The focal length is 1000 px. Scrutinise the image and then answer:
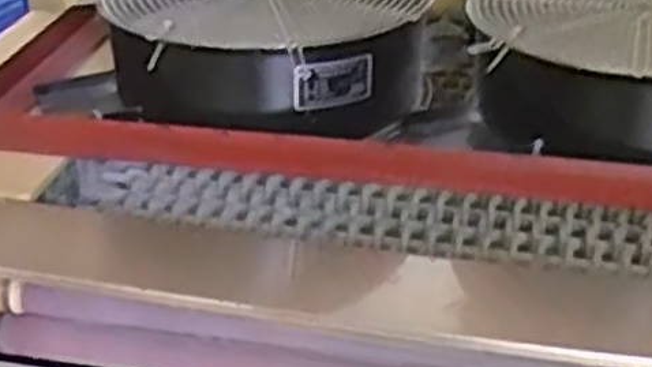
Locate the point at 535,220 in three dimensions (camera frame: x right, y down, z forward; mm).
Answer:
(197, 35, 952)

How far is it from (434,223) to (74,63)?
0.468 m

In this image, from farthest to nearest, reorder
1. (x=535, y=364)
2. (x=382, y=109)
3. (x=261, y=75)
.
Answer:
(x=382, y=109)
(x=261, y=75)
(x=535, y=364)

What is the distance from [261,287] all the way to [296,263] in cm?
4.1

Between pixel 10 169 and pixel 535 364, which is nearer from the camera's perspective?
pixel 535 364

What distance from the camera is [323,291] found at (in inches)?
34.43

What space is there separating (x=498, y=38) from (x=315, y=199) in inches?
9.33

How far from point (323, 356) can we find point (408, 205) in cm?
24.9

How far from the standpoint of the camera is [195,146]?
0.895 metres

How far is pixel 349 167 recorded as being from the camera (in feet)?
2.870

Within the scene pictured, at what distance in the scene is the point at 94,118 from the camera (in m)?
0.937

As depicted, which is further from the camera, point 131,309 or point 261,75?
point 261,75

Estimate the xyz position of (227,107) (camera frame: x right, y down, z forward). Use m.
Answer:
(-0.089, -0.069, 0.903)

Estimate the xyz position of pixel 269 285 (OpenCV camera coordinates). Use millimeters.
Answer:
(-50, 90, 888)

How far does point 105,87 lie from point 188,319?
0.338 m

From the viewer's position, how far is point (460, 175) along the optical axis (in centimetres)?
86.5

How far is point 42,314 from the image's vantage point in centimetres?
78.8

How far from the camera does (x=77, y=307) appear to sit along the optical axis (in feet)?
2.552

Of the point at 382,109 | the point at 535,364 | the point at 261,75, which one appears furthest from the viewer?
the point at 382,109

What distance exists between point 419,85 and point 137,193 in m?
0.298

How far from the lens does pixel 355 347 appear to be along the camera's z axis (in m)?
0.749

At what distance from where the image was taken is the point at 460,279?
853 mm

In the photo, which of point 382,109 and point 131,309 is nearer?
point 131,309
